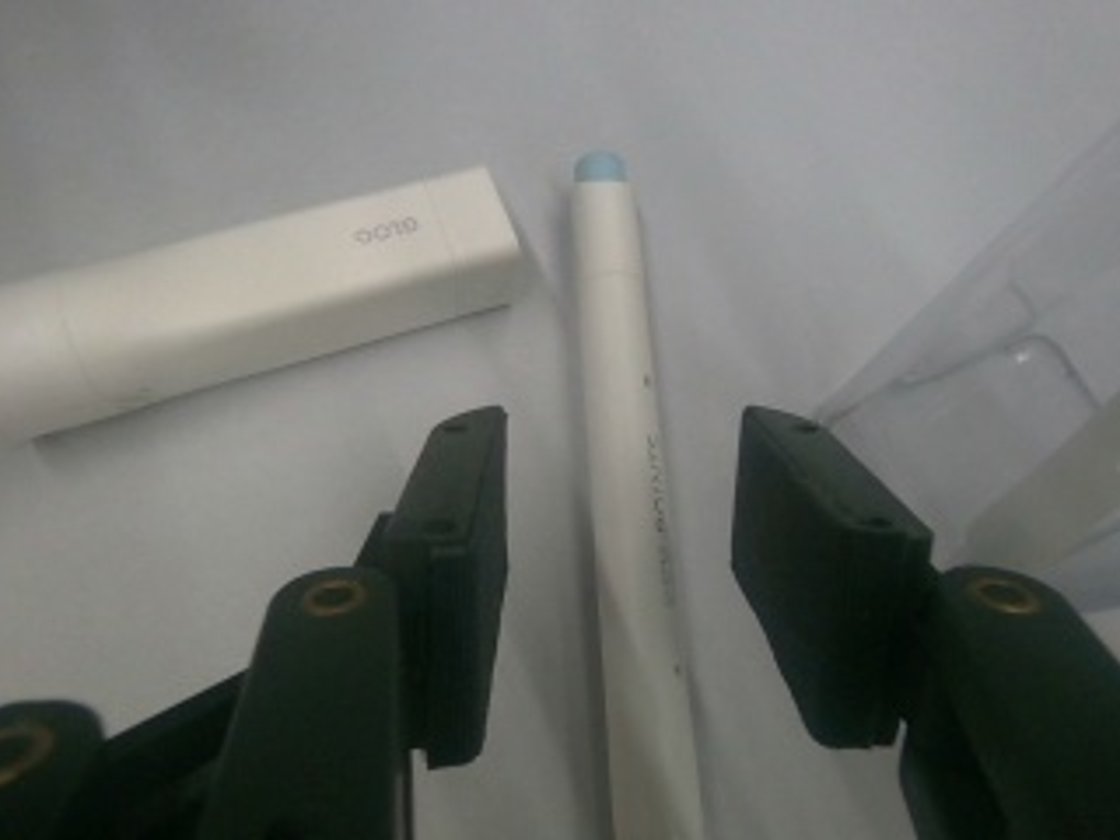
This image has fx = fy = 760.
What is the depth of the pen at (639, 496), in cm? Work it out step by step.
Actual size ≈ 1.3 cm
Edge pixels: (588, 502), (668, 494)
Size in the image = √((668 − 588)² + (502 − 494)²) = 80 px
Distance = focal length × actual size / size in the image = 760 × 1.3 / 80 = 12.3 cm
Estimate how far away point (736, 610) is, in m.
0.129
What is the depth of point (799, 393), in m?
0.145
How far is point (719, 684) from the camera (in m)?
0.124
